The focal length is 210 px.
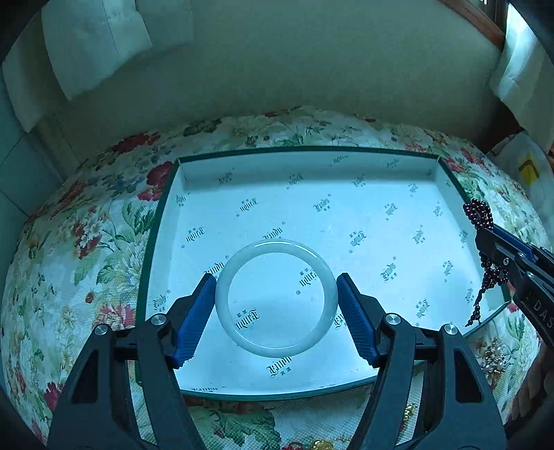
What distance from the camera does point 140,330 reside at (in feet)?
0.20

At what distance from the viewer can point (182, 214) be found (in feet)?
0.66

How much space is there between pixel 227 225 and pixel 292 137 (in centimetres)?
16.3

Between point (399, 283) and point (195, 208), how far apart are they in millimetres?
205

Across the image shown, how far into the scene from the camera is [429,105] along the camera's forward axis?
0.38 metres

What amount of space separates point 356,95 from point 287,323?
450mm

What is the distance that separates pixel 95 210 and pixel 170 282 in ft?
0.57

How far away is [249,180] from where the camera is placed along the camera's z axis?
22.3cm

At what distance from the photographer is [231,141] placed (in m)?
0.30

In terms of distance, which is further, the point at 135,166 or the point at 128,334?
the point at 135,166

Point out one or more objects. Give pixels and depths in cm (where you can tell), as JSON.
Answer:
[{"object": "pale bangle", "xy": [228, 321]}, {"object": "small gold charm", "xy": [320, 443]}, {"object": "open box", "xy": [162, 215], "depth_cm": 16.8}, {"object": "flower-patterned cloth", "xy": [86, 242]}]

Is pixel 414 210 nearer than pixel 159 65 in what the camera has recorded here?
Yes

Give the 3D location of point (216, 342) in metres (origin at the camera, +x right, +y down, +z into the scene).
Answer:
(-0.044, 0.086, 0.134)

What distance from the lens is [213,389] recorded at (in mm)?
112

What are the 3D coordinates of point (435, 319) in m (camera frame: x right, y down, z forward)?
(0.140, 0.084, 0.135)

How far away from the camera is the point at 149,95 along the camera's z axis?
31.3 cm

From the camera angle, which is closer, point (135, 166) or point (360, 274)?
point (360, 274)

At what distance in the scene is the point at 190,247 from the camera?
17.9cm
